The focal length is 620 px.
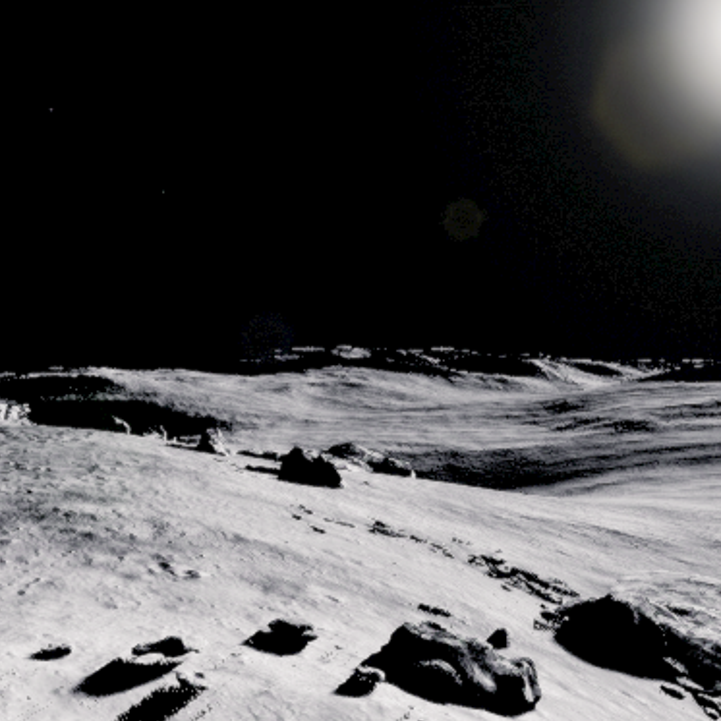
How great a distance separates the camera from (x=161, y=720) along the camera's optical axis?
31.3ft

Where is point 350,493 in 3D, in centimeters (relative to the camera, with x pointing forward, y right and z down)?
(5167, -65, 1036)

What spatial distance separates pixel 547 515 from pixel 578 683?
141 ft

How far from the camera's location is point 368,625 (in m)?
17.3

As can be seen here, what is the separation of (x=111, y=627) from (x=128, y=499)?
760 inches

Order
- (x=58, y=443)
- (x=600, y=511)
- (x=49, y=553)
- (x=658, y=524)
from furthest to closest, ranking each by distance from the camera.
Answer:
(x=600, y=511), (x=658, y=524), (x=58, y=443), (x=49, y=553)

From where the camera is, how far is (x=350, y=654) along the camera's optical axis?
45.7 feet

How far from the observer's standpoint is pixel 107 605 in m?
16.6

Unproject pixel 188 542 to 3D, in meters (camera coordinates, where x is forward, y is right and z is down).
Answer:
(25.08, -6.50, 6.74)

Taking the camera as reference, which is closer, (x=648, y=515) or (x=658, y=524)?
(x=658, y=524)

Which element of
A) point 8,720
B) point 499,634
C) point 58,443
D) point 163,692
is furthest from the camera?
point 58,443

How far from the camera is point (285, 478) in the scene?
5306 cm

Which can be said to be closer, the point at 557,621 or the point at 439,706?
the point at 439,706

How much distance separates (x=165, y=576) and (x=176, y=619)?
4527 millimetres

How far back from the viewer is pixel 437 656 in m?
12.9

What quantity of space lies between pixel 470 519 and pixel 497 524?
2085 millimetres

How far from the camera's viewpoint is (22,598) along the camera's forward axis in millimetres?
16908

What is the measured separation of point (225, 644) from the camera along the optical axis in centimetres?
1370

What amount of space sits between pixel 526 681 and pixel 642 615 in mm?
12256

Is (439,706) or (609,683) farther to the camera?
(609,683)

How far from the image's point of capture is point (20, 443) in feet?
180

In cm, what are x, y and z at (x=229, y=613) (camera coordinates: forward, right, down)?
(1696, -330, 630)

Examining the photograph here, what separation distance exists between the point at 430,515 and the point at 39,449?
101ft
